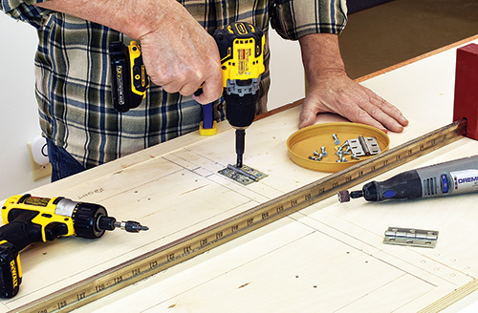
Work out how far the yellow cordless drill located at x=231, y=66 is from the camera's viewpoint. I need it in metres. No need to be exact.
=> 1.4 m
